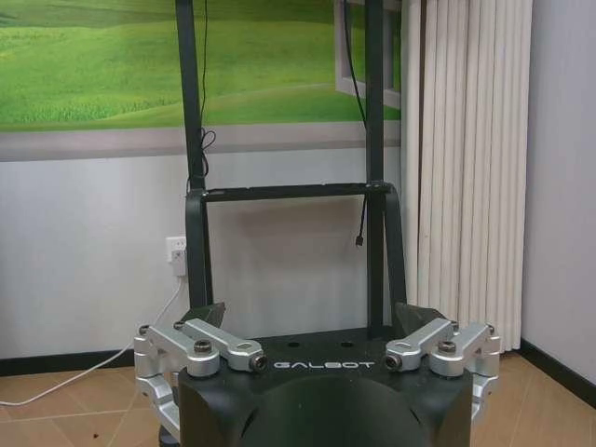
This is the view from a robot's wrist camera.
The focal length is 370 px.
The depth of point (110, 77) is 1069 millimeters.
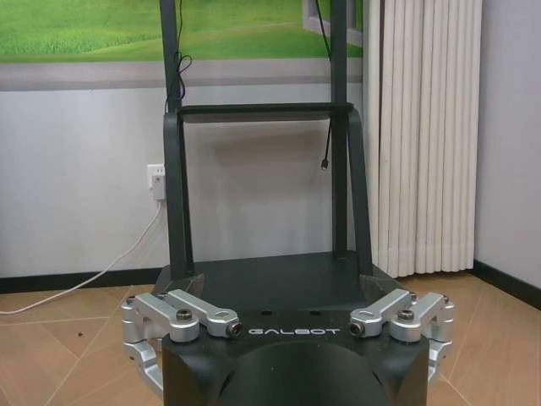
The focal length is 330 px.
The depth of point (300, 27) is 1123 millimeters.
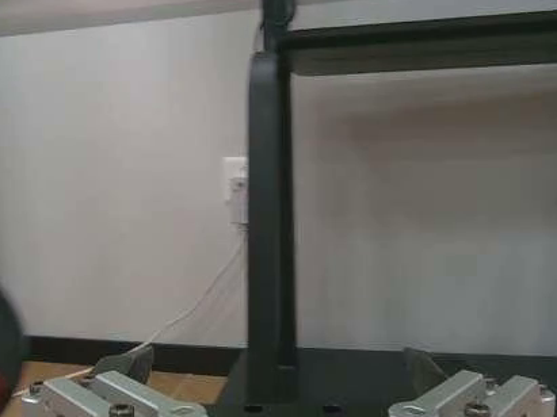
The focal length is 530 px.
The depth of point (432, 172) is 927 millimeters.
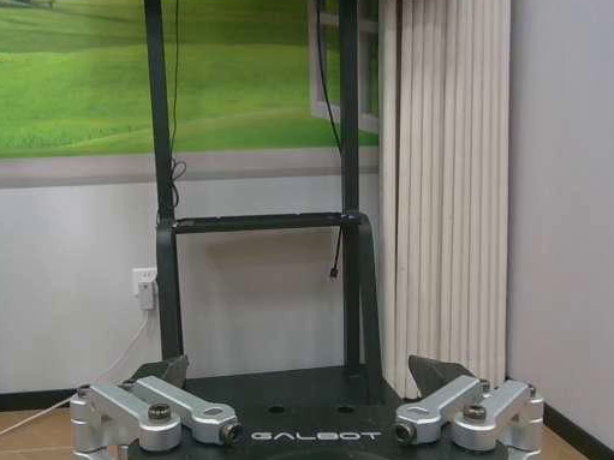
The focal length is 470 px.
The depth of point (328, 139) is 1451 millimeters.
